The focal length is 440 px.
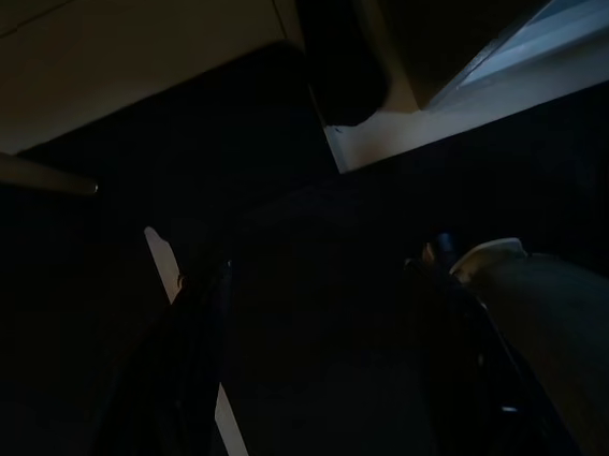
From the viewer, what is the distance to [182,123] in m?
0.571

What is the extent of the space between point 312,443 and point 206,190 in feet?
1.205

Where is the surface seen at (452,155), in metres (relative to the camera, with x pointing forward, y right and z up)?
(0.550, 0.185, 0.091)

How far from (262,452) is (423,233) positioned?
36.6 centimetres

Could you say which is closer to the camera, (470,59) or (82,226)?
(470,59)

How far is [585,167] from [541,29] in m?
0.191

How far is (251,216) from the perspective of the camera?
0.574 m

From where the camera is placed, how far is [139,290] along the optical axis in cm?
59.0

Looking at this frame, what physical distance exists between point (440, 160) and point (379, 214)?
0.101m

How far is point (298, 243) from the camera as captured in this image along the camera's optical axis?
1.880 ft

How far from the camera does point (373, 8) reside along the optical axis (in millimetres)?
531

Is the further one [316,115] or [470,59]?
[316,115]

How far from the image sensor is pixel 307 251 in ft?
1.881

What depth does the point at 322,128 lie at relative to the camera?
1.836ft

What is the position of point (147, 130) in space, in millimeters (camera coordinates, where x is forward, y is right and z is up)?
(575, -207, 129)

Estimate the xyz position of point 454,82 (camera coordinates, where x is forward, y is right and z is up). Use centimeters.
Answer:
(43.9, 15.0, 14.6)

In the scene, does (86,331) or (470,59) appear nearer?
(470,59)

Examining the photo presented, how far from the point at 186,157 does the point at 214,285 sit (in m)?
0.512

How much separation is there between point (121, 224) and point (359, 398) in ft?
1.288

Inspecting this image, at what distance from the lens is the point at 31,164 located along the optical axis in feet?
1.632

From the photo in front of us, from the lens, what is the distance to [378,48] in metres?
0.537
